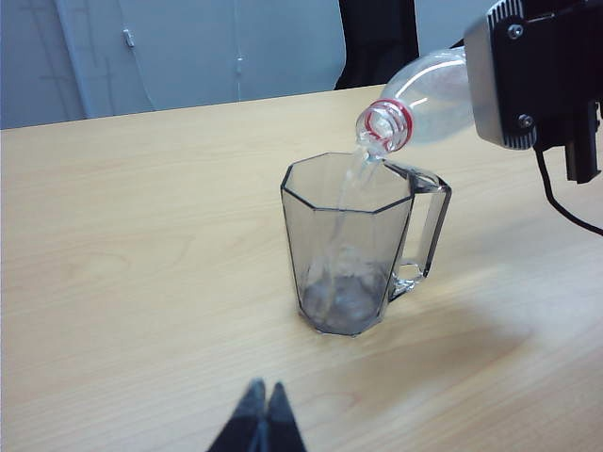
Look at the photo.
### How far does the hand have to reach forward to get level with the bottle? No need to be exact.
About 21 cm.

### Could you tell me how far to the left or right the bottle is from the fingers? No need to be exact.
Right: 8 cm.

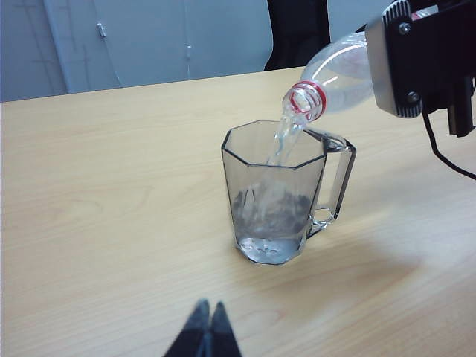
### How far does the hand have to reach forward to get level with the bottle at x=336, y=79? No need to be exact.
About 21 cm.

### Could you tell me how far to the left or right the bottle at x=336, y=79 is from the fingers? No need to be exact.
Right: 8 cm.

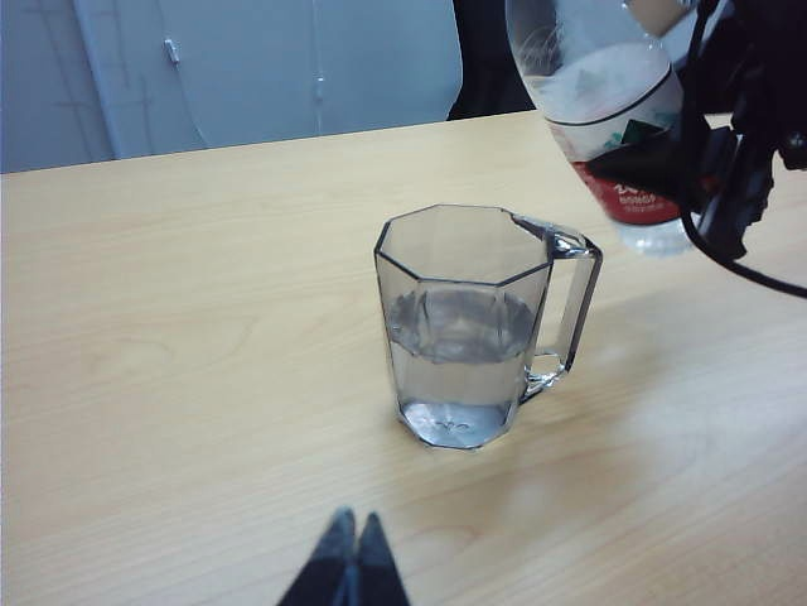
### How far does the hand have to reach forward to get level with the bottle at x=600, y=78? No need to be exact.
About 23 cm.

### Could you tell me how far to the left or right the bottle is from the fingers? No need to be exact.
Right: 10 cm.

